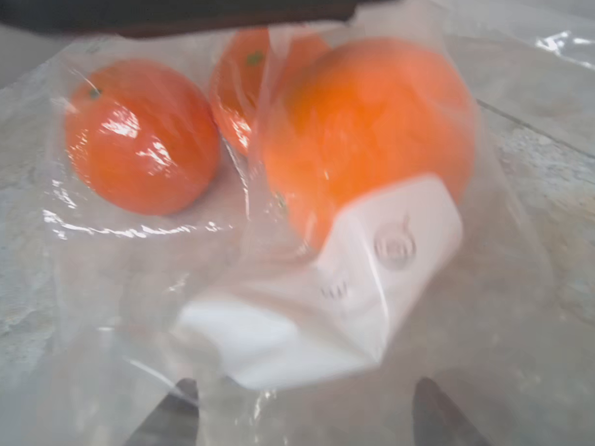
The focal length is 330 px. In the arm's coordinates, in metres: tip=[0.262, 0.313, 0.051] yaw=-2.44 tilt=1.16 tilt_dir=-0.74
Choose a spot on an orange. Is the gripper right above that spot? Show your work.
Orange: at (140, 129)
Going straight down, the gripper lands at: (337, 408)
Error right in the picture ≈ -0.077 m
Error up in the picture ≈ 0.102 m
Picture right, in the arm's axes = (cos(yaw), sin(yaw)) = (cos(-2.44), sin(-2.44)) = (-0.764, -0.645)
Picture up, in the arm's axes = (-sin(yaw), cos(yaw)) = (0.645, -0.764)
Move = error right × picture right + error up × picture up = -0.077 × (-0.764, -0.645) + 0.102 × (0.645, -0.764) = (0.125, -0.028) m
Target = tip + move = (0.262, 0.313) + (0.125, -0.028) = (0.387, 0.285) m
Length of the move = √(0.125² + (-0.028)²) = 0.128 m
Lined up (within 0.02 m)? 0.128 ≥ 0.02, so no
